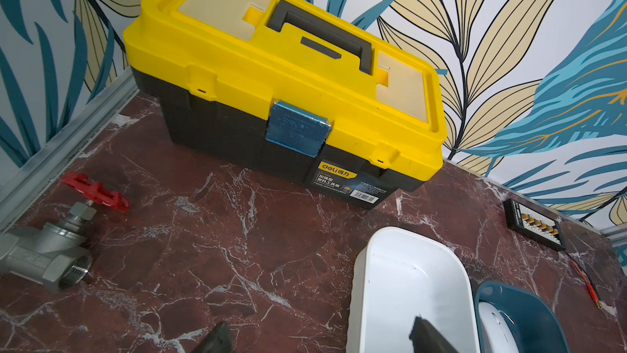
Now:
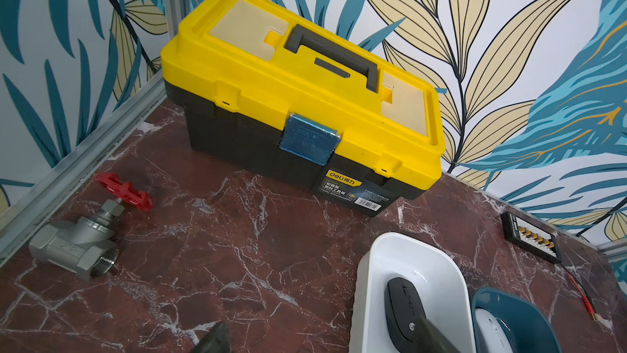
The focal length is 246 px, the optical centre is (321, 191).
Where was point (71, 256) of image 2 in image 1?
[35, 267]
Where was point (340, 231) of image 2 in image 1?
[335, 226]
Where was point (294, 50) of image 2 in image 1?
[278, 29]
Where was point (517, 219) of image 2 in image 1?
[520, 207]
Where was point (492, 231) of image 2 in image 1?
[494, 220]
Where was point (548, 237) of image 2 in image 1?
[551, 224]
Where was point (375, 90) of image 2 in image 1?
[370, 72]
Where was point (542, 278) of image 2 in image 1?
[545, 266]
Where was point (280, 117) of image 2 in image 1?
[263, 105]
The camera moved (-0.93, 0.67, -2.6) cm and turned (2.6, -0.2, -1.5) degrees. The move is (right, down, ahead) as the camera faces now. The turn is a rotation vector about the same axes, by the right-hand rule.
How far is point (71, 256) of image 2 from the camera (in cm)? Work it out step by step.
Same point in image 1: (35, 267)
Lens distortion: small
Corrected for the turn = (35, 267) rotated by (-2.6, 0.2, 1.5) degrees = (31, 271)
Disparity in x = 31 - 71 = -40 px
Pixels from centre = 31 - 321 = -290 px
Depth = (focal length * move right - pixels from centre * move ahead) / disparity = (246 * (-0.93) - (-290) * (-2.6)) / (-40) = (-228.78 - 754) / (-40) = -982.78 / (-40) = 24.6 cm
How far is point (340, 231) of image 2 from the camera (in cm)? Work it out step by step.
Same point in image 1: (335, 226)
Lens distortion: small
Corrected for the turn = (335, 226) rotated by (-2.6, 0.2, 1.5) degrees = (335, 238)
Disparity in y = 238 - 231 = 7 px, too small to triangulate
Depth: about 41.5 cm
